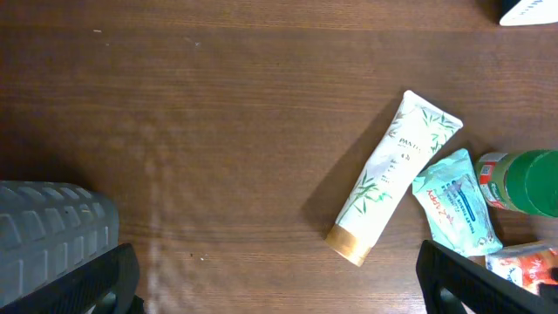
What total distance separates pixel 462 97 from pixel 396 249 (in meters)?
0.211

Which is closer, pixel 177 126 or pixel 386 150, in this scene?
pixel 386 150

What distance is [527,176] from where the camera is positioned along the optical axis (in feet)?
0.905

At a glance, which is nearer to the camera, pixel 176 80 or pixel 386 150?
pixel 386 150

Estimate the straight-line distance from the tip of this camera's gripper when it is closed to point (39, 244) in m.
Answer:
0.207

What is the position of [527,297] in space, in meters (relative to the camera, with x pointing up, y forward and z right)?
(-0.031, 0.062, 0.055)

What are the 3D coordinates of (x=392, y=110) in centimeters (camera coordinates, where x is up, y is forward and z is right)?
(6.0, 35.7, 14.2)

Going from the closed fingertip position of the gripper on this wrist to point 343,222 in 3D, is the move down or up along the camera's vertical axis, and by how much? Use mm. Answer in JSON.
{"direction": "down", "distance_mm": 39}

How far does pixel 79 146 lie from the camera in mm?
352

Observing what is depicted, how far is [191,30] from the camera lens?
0.358 m

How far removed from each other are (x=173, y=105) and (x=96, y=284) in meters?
0.307

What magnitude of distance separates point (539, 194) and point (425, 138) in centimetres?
11.4

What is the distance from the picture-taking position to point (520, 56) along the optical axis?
36.0cm

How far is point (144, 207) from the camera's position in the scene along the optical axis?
35.1cm

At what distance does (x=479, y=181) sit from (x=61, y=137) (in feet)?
1.694

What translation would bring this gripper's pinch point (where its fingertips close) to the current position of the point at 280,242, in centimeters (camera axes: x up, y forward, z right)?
(-7.1, 25.6, 0.1)

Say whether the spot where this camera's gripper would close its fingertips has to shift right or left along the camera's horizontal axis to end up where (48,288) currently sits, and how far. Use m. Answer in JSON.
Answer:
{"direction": "left", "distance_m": 0.054}

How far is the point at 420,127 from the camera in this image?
0.330 meters

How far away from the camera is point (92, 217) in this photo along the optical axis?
283 mm

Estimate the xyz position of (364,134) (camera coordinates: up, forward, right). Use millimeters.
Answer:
(29, 356, 106)

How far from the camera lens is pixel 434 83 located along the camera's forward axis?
358mm

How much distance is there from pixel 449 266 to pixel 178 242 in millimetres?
332

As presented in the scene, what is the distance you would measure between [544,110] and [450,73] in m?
0.129

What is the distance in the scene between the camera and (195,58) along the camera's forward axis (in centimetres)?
35.7
